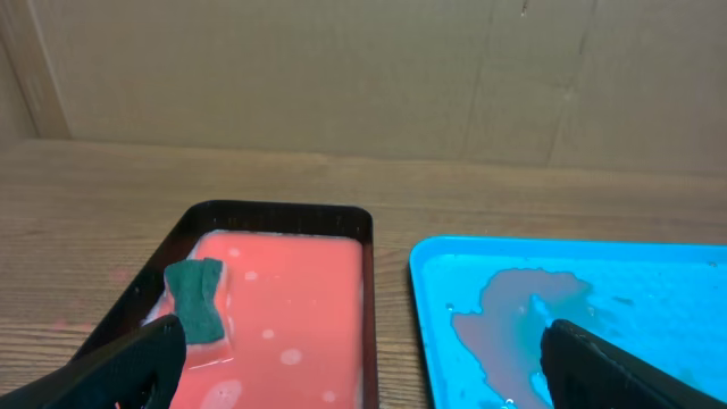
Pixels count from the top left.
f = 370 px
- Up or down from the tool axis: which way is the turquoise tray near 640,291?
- down
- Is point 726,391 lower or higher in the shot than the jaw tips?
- lower
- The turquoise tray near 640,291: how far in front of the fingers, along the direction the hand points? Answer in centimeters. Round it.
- approx. 21 cm
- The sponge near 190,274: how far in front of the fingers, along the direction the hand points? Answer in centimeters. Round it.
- approx. 18 cm
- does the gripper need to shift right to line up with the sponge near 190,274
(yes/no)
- no
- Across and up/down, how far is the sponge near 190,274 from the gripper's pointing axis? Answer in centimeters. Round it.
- 15 cm to the left, then 12 cm down
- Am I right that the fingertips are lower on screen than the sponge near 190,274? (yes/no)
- yes
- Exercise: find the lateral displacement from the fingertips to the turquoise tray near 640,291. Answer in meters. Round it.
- 0.27 m to the right
